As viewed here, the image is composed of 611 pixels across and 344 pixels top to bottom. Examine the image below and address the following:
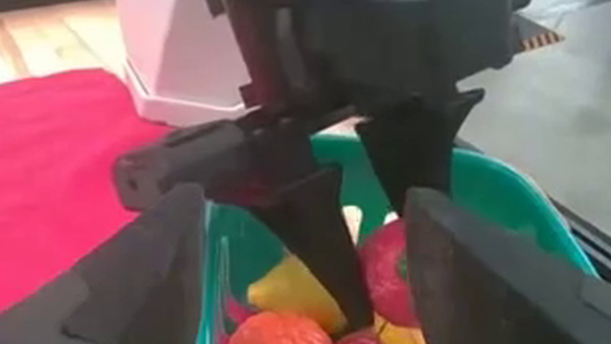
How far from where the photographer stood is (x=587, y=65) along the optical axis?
292.2 cm

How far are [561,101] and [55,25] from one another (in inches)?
93.45

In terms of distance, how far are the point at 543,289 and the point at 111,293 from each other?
0.047 m

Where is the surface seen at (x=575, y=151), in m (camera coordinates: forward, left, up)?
(2.326, -0.925, 0.078)

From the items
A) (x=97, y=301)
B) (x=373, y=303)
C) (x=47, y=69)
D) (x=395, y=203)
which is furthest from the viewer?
(x=47, y=69)

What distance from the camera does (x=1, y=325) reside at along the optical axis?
0.199 ft

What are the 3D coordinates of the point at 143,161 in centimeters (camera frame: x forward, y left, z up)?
(20.9, 5.3, 0.4)

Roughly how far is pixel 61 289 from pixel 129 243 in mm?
13

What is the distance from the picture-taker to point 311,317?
0.335 meters

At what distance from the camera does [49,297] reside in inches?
2.59

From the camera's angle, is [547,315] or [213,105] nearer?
[547,315]

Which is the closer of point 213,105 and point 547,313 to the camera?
point 547,313

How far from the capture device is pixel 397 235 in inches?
10.36

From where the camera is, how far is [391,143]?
29.0 centimetres

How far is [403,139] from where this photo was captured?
0.931 feet

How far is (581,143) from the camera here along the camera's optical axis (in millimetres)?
2369

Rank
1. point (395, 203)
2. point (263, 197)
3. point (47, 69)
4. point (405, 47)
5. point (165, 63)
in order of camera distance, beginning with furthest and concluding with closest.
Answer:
1. point (47, 69)
2. point (165, 63)
3. point (395, 203)
4. point (263, 197)
5. point (405, 47)

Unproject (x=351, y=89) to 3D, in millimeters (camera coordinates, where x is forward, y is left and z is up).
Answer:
(243, -17, 31)

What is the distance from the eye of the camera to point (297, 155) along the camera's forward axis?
23.4cm

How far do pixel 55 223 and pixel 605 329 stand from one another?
371mm

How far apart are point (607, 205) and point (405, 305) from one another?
79.86 inches

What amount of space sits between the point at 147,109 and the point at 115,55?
0.389ft

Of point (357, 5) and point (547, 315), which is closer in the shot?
point (547, 315)
